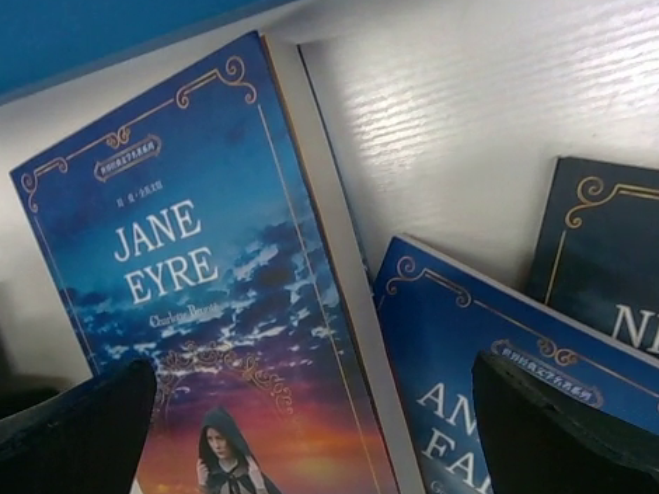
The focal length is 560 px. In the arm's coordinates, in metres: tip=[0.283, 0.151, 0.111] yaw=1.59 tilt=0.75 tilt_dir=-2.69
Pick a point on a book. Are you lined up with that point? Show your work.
Book: pixel (656, 257)
Where the gripper would land if it went straight down: (373, 319)
Gap right in the image ~ 0.089 m
Gap up in the image ~ 0.024 m
Image right, in the arm's axes = (cos(yaw), sin(yaw)) = (cos(1.59), sin(1.59)) = (-0.019, 1.000)
Image up, in the arm's axes = (-sin(yaw), cos(yaw)) = (-1.000, -0.019)
Move = gap right * image right + gap up * image up = 0.089 * (-0.019, 1.000) + 0.024 * (-1.000, -0.019) = (-0.026, 0.089) m
Target = tip + move = (0.283, 0.151) + (-0.026, 0.089) = (0.257, 0.240) m
Length of the move = sqrt((-0.026)**2 + 0.089**2) = 0.093 m
Lined up (within 0.02 m)? 0.093 >= 0.02, so no
